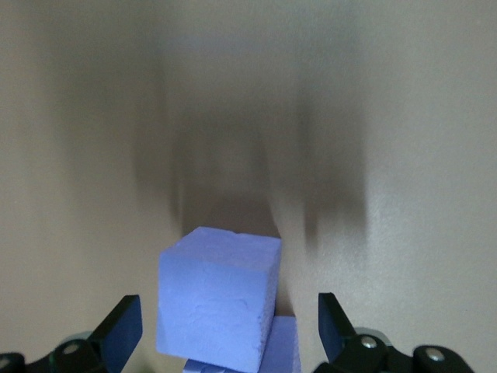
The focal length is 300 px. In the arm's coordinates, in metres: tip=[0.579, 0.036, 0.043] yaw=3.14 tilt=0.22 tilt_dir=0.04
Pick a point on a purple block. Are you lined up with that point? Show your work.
Purple block: pixel (219, 307)
Going straight down, the gripper lands at: (230, 297)
Error right in the image ≈ -0.001 m
Error up in the image ≈ 0.002 m
Image right, in the arm's axes = (cos(yaw), sin(yaw)) = (cos(3.14), sin(3.14)) = (-1.000, 0.002)
Image up, in the arm's axes = (-sin(yaw), cos(yaw)) = (-0.002, -1.000)
Move = error right * image right + error up * image up = -0.001 * (-1.000, 0.002) + 0.002 * (-0.002, -1.000) = (0.001, -0.002) m
Goal = tip + move = (0.579, 0.036) + (0.001, -0.002) = (0.580, 0.034) m
Length of the move = sqrt(0.001^2 + (-0.002)^2) = 0.002 m
Lined up (within 0.02 m)? 0.002 < 0.02, so yes
